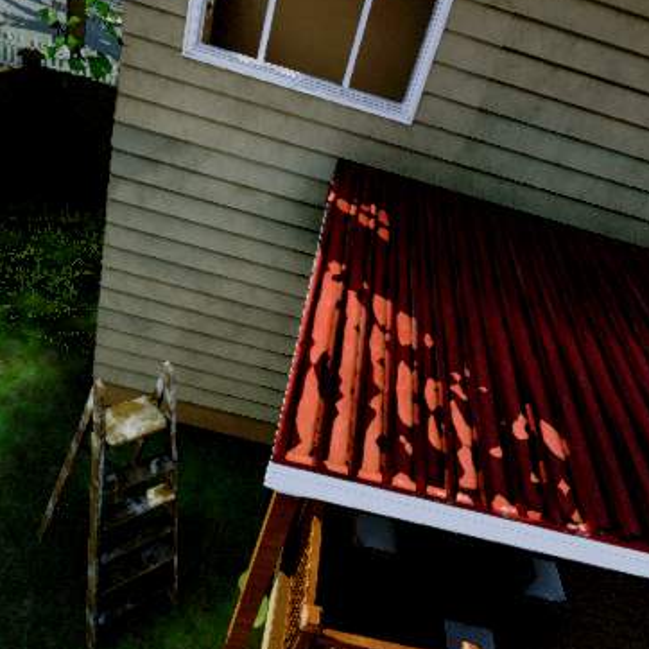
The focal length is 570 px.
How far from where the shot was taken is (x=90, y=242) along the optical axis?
31.5 ft

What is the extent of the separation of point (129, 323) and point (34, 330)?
217 cm

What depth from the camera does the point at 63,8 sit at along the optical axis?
25.5m

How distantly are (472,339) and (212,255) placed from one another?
3008mm

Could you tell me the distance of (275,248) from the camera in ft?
18.4

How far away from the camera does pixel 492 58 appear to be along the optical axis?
4.50 m

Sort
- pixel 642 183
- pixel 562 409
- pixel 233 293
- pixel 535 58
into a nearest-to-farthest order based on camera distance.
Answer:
pixel 562 409 → pixel 535 58 → pixel 642 183 → pixel 233 293

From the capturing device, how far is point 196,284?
5873 millimetres

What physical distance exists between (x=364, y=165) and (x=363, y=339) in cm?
232

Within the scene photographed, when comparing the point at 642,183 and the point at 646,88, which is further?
the point at 642,183

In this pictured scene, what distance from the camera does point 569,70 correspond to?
14.8 ft

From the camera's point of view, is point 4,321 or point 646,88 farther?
point 4,321

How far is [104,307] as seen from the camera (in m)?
6.13

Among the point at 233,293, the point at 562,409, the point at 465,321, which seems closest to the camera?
the point at 562,409

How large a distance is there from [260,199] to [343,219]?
1305 mm

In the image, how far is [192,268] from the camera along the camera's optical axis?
5.79m

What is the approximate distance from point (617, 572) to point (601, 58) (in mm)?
5271

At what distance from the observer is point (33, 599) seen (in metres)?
4.98

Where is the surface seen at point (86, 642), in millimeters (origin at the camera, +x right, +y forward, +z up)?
(-1876, 4800, -2502)

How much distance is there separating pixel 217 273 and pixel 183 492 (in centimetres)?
233

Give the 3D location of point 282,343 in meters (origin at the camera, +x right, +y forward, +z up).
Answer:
(-0.44, 6.20, -0.18)

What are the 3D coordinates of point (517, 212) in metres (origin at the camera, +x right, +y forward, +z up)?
(1.78, 5.17, 1.05)
